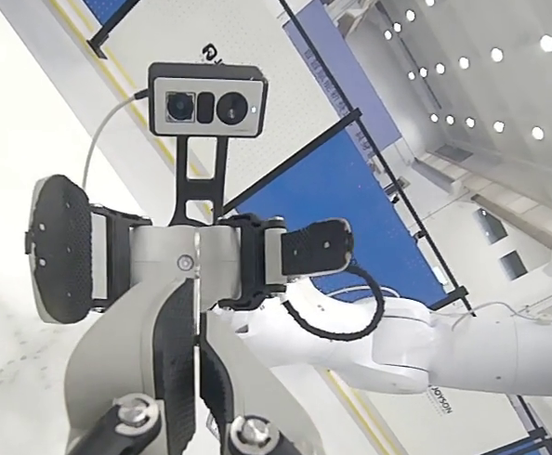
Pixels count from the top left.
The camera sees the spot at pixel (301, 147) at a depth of 3.22 meters.
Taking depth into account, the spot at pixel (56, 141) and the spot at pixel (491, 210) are 6.88 meters apart.
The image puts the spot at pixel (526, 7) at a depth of 5.72 meters.
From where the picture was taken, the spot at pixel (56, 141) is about 0.62 meters away.
